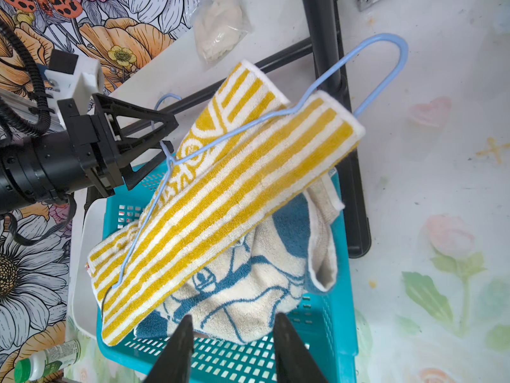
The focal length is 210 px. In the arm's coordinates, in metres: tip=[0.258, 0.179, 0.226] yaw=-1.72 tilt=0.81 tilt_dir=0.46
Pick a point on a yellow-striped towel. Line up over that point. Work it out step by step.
Yellow-striped towel: at (230, 198)
Spot straight below the gripper: (301, 280)
Gap right in the image ≈ -0.044 m
Gap up in the image ≈ 0.066 m
Image right, in the arm's axes = (cos(yaw), sin(yaw)) = (cos(-1.72), sin(-1.72)) = (-0.149, -0.989)
Image up, in the arm's axes = (-sin(yaw), cos(yaw)) = (0.989, -0.149)
Move = gap right * image right + gap up * image up = -0.044 * (-0.149, -0.989) + 0.066 * (0.989, -0.149) = (0.072, 0.034) m
New position = tip + move = (0.258, 0.179) + (0.072, 0.034) = (0.330, 0.213) m
Distance to move = sqrt(0.072^2 + 0.034^2) = 0.080 m
Already lined up (within 0.02 m)? 0.080 >= 0.02, so no
